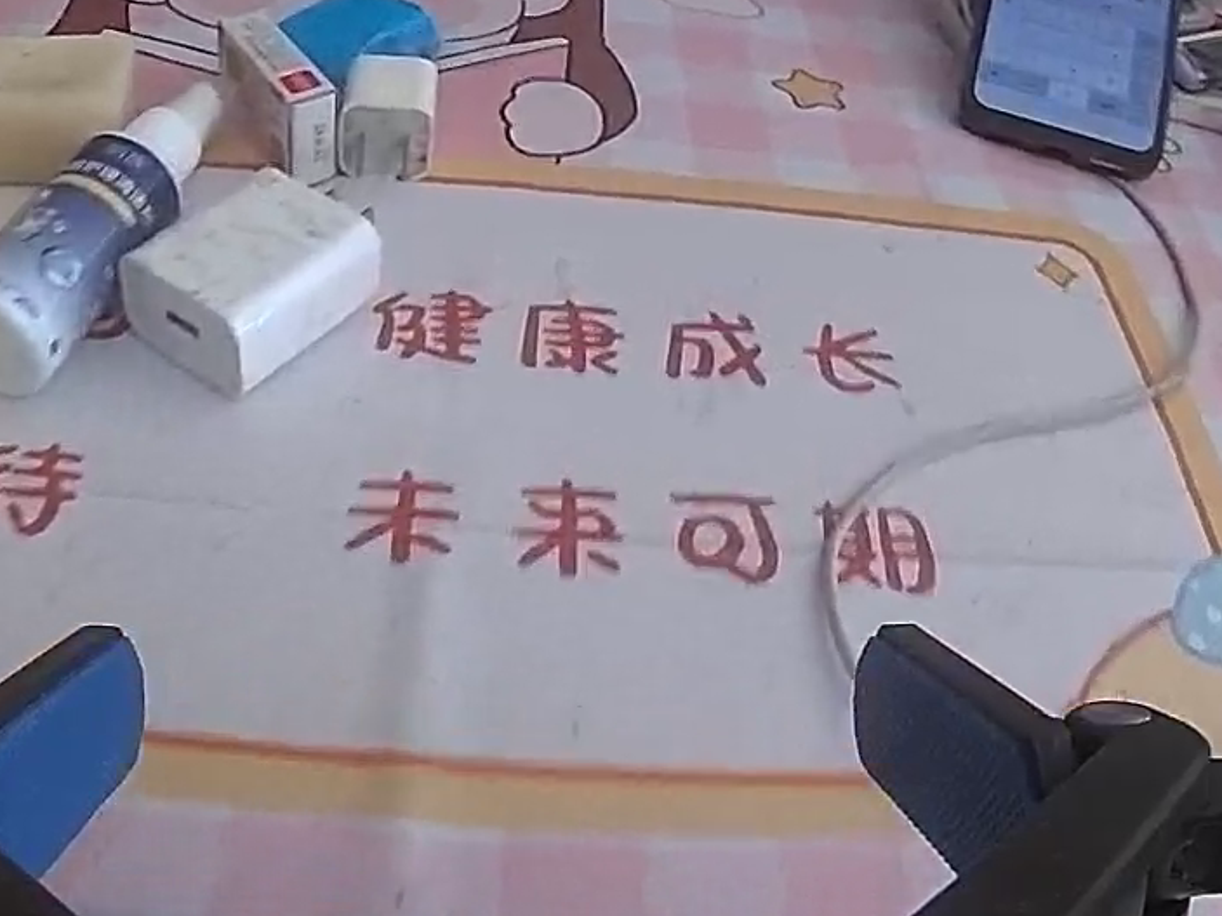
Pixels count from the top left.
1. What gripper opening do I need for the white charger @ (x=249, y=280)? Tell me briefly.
About 0.059 metres across.
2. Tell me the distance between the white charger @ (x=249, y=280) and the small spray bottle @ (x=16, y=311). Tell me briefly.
Straight line: 0.056 metres.
